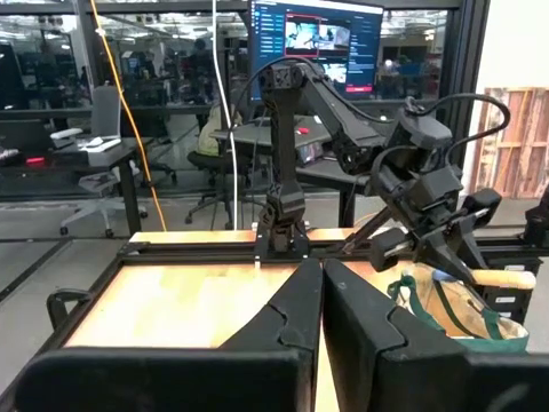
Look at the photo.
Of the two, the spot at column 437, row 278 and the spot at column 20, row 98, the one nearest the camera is the spot at column 437, row 278.
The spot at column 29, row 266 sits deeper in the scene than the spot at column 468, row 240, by 2.04 m.
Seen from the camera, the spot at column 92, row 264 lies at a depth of 2.54 m.
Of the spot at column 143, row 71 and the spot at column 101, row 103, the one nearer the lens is the spot at column 101, row 103.
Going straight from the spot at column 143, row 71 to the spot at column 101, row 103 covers 0.72 m.
